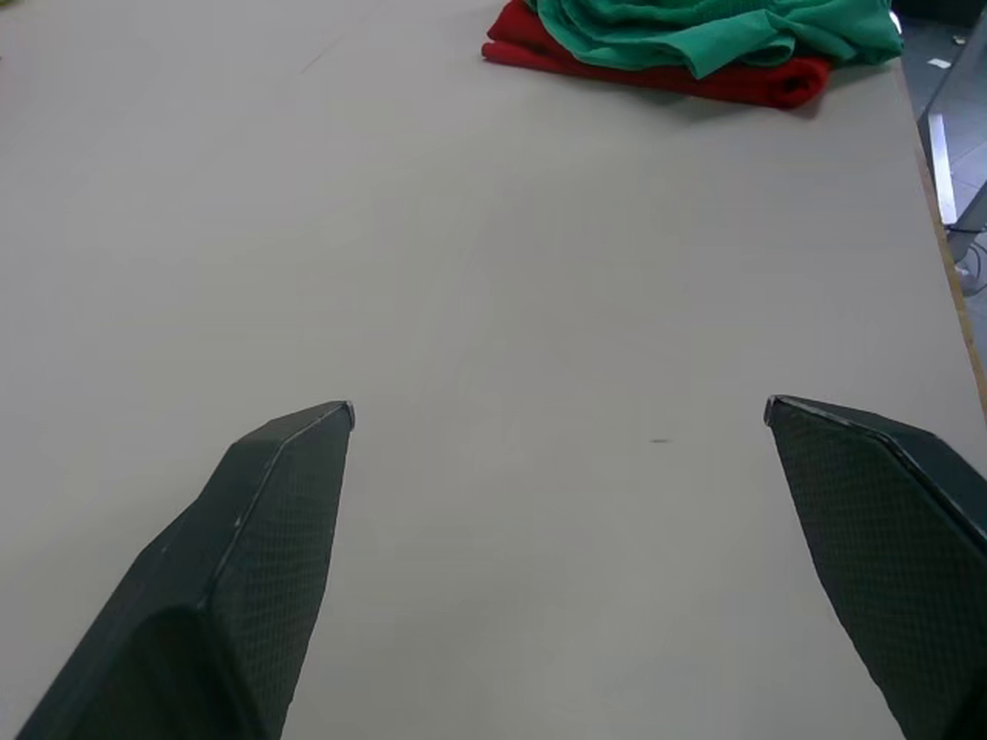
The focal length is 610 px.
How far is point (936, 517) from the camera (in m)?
0.062
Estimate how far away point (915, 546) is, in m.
0.066
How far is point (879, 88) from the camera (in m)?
0.397
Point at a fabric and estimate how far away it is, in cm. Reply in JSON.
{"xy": [619, 34], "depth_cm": 37.4}
